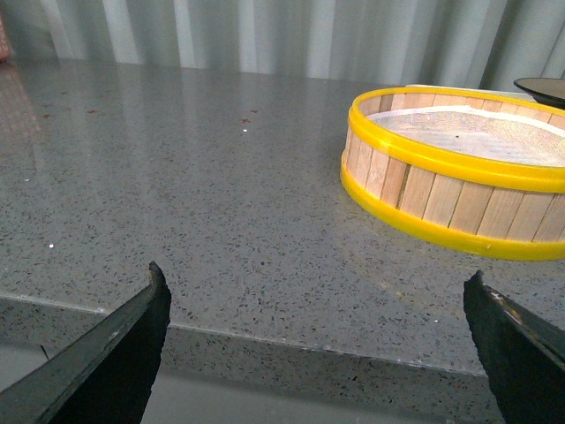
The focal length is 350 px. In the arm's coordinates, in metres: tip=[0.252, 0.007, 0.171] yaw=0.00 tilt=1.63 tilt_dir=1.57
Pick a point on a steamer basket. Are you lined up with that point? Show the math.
Steamer basket: at (459, 177)
Where the gripper would land if lowered straight down: below the picture
Offset right in the picture ≈ 0.103 m
Offset up in the picture ≈ 0.126 m
Picture right, in the arm's axes = (cos(yaw), sin(yaw)) = (cos(0.00), sin(0.00)) = (1.000, 0.000)
Picture up, in the arm's axes = (-sin(yaw), cos(yaw)) = (0.000, 1.000)
Move = offset right · picture right + offset up · picture up = 0.103 · (1.000, 0.000) + 0.126 · (0.000, 1.000) = (0.103, 0.126) m
New position = tip + move = (0.252, 0.007) + (0.103, 0.126) = (0.355, 0.133) m
Distance to move = √(0.103² + 0.126²) = 0.163 m
Lined up (within 0.02 m)? 0.163 ≥ 0.02, so no
